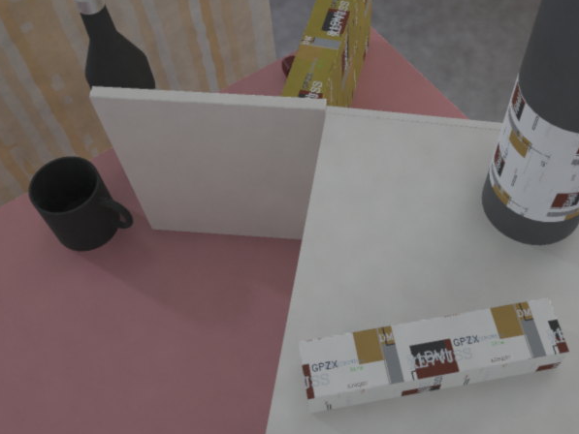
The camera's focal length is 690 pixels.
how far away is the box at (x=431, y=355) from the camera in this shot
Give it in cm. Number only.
50.6
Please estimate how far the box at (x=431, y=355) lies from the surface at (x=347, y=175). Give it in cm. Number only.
19.8
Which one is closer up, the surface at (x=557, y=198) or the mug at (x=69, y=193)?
surface at (x=557, y=198)
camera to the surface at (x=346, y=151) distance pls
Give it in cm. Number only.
65.1
